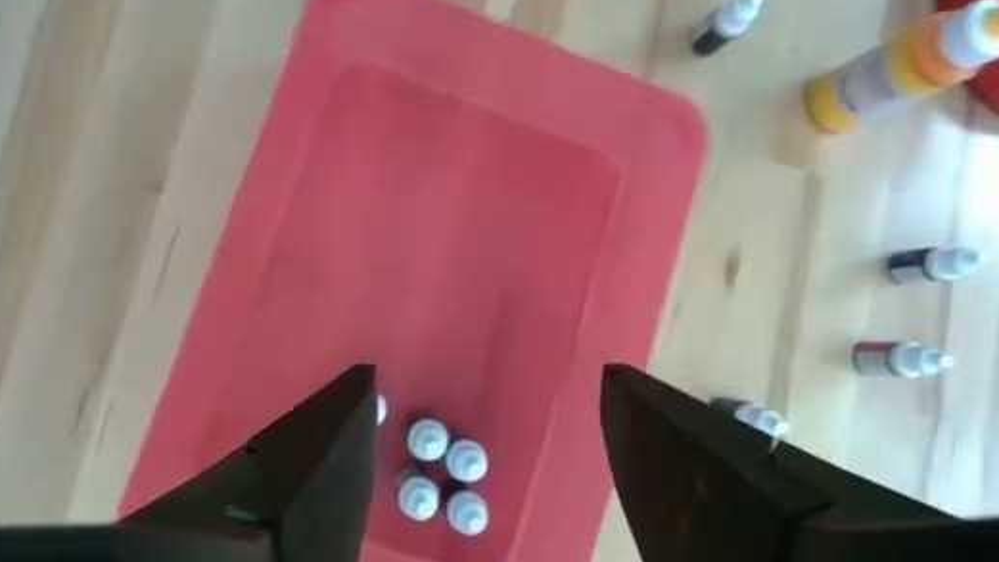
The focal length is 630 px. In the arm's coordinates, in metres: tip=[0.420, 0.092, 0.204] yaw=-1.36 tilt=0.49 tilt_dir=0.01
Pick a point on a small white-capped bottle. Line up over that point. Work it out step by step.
Small white-capped bottle: pixel (428, 432)
Going straight down, the gripper lands at: (420, 382)
Error right in the image ≈ 0.001 m
Error up in the image ≈ -0.022 m
Image right, in the arm's axes = (cos(yaw), sin(yaw)) = (cos(-1.36), sin(-1.36)) = (0.209, -0.978)
Image up, in the arm's axes = (-sin(yaw), cos(yaw)) = (0.978, 0.209)
Move = error right × image right + error up × image up = 0.001 × (0.209, -0.978) + (-0.022) × (0.978, 0.209) = (-0.021, -0.006) m
Target = tip + move = (0.420, 0.092) + (-0.021, -0.006) = (0.399, 0.086) m
Distance to move = √((-0.021)² + (-0.006)²) = 0.022 m
Already lined up (within 0.02 m)? 0.022 ≥ 0.02, so no
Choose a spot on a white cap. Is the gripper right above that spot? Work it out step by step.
White cap: pixel (466, 455)
Going straight down, the gripper lands at: (420, 382)
Error right in the image ≈ 0.019 m
Error up in the image ≈ -0.032 m
Image right, in the arm's axes = (cos(yaw), sin(yaw)) = (cos(-1.36), sin(-1.36)) = (0.209, -0.978)
Image up, in the arm's axes = (-sin(yaw), cos(yaw)) = (0.978, 0.209)
Move = error right × image right + error up × image up = 0.019 × (0.209, -0.978) + (-0.032) × (0.978, 0.209) = (-0.027, -0.025) m
Target = tip + move = (0.420, 0.092) + (-0.027, -0.025) = (0.393, 0.067) m
Distance to move = √((-0.027)² + (-0.025)²) = 0.037 m
Lined up (within 0.02 m)? 0.037 ≥ 0.02, so no
